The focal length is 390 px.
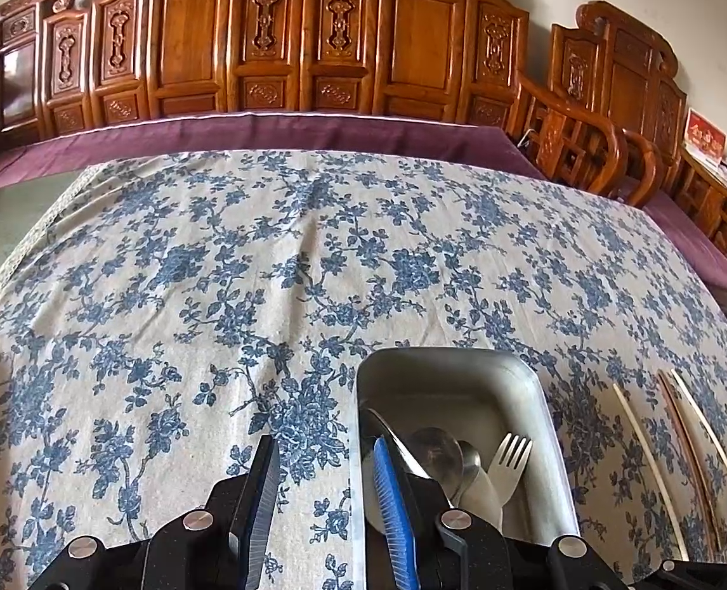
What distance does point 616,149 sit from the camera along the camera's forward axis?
2.144 ft

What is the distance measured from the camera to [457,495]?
0.669ft

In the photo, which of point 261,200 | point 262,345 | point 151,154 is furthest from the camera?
point 151,154

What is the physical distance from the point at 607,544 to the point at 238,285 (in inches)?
14.63

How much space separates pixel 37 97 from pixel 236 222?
1.293 metres

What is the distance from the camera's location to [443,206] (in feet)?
1.595

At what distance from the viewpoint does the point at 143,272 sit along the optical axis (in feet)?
1.107

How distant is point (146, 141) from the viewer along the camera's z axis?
0.871 metres

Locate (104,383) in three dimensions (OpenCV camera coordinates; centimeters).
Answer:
(-19.7, 6.2, 24.5)

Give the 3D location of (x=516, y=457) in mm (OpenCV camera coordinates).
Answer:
(103, 103, 227)

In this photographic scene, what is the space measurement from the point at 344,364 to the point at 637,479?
267 millimetres

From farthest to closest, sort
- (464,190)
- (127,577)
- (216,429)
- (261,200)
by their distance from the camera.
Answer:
(464,190), (261,200), (216,429), (127,577)

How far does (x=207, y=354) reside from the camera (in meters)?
0.276

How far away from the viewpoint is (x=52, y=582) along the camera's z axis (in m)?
0.041

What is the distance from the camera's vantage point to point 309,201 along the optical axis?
1.480 ft

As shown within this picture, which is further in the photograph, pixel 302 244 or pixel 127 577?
pixel 302 244

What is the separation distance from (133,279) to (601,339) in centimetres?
47.0

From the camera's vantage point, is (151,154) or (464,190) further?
(151,154)

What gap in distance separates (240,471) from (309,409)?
0.211ft

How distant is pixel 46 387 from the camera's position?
0.230 meters

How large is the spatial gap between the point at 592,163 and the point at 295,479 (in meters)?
0.923

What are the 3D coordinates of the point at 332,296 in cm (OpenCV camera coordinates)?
(-2.7, 0.1, 34.0)

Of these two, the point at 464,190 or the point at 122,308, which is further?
the point at 464,190
